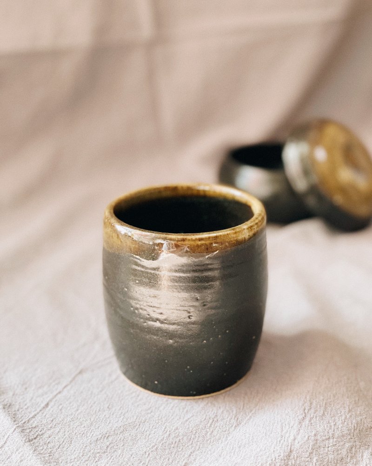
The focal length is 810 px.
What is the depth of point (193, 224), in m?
0.442
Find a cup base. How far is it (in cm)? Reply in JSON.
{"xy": [187, 398], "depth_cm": 40.3}
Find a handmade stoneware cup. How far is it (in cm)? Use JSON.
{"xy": [185, 286], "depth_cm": 37.2}
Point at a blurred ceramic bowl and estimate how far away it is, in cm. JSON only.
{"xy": [264, 181], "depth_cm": 61.8}
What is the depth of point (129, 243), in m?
0.376
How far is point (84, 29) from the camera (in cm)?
62.6
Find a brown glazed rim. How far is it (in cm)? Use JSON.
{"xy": [176, 240], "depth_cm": 36.6}
